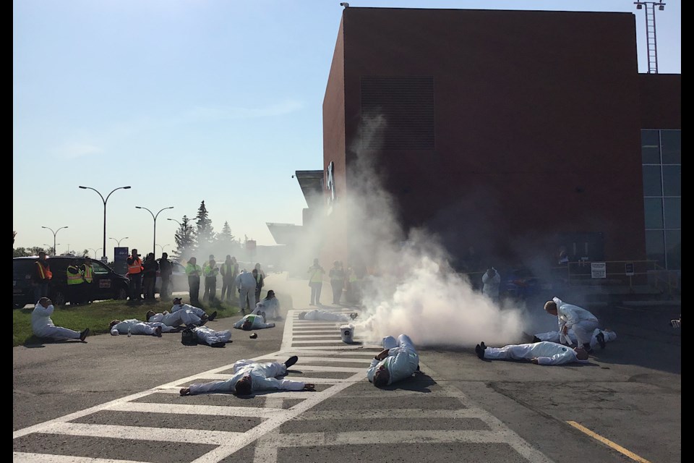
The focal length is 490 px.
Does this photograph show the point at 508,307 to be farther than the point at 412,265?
No

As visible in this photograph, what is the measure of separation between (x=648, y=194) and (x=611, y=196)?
3.38 m

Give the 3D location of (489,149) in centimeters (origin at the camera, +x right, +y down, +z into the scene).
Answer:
(679, -390, 2328)

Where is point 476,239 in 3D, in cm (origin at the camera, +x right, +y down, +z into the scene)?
(602, 39, 2286)

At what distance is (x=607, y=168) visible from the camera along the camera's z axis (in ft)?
78.8

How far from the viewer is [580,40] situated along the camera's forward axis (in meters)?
24.0

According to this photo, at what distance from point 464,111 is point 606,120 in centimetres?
724

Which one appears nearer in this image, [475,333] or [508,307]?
[475,333]

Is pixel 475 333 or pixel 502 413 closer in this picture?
pixel 502 413

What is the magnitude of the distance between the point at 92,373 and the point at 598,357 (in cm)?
892

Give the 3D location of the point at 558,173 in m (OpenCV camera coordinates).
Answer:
(10.20, -2.81, 23.62)

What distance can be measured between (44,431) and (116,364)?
3.69m

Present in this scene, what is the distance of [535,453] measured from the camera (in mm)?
4371

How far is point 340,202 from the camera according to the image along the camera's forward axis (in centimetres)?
2477

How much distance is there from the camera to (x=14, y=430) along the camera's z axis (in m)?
5.16

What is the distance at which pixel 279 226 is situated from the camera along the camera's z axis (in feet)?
192

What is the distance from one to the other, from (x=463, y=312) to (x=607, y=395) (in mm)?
4996

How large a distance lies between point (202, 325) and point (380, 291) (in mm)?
7040

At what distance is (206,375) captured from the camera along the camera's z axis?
7.64 m

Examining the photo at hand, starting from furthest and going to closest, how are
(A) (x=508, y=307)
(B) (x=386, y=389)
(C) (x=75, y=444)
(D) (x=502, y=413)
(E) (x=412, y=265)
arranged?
(E) (x=412, y=265) → (A) (x=508, y=307) → (B) (x=386, y=389) → (D) (x=502, y=413) → (C) (x=75, y=444)

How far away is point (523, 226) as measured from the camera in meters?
23.2

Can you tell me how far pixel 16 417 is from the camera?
5.61 meters

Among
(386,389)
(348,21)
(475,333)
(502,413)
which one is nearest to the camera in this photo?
(502,413)
